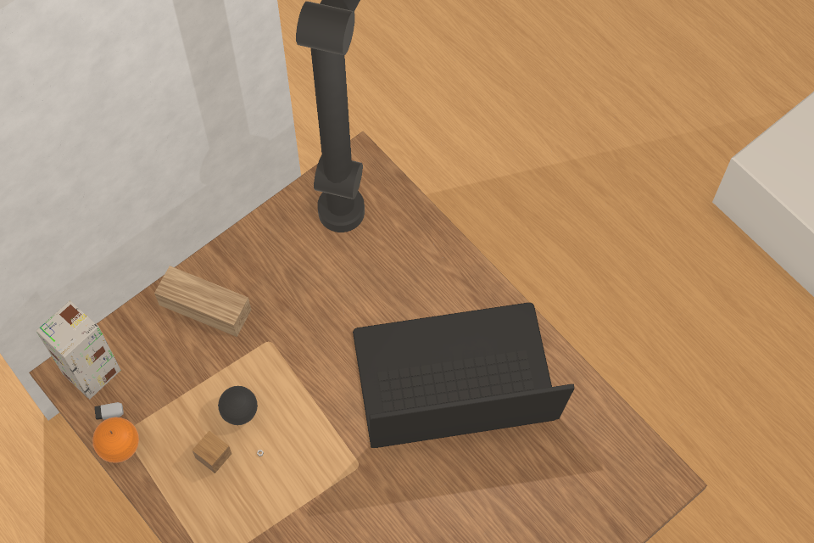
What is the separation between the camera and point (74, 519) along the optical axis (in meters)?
3.109

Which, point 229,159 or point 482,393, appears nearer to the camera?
point 482,393

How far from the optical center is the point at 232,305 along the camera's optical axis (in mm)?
2393

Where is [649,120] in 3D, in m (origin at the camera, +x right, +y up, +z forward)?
(0.631, 0.393, 3.565)

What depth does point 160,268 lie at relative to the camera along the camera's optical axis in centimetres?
303.9

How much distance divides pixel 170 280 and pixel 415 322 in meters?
0.439

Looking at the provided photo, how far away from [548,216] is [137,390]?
4.546 feet

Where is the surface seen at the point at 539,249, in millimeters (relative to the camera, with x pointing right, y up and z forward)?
(329, 56, 3404)

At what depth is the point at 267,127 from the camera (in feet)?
9.534

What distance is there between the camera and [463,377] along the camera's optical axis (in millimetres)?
2381

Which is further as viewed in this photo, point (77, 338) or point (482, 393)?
point (482, 393)

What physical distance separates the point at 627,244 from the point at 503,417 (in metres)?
1.237

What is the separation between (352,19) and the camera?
2003mm

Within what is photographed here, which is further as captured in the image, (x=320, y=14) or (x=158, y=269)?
(x=158, y=269)

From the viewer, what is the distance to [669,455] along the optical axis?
7.661 ft

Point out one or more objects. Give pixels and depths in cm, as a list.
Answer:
- laptop (455,373): 238.3 cm
- cube (212,451): 228.9 cm

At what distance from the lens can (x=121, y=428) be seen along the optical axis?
7.487 ft

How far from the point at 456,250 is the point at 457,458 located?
1.290ft
